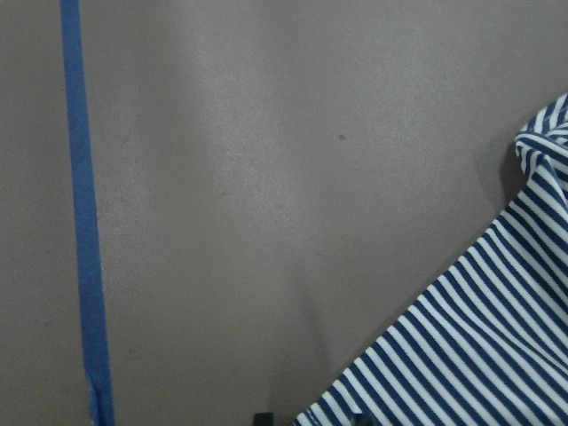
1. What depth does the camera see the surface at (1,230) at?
7.1 in from the camera.
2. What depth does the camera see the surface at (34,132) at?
7.7 in from the camera.
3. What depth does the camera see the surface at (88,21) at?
8.4 in from the camera.
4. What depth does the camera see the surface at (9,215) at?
7.2 in from the camera.
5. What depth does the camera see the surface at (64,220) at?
7.2 in from the camera.
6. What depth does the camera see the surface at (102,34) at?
8.3 in from the camera.
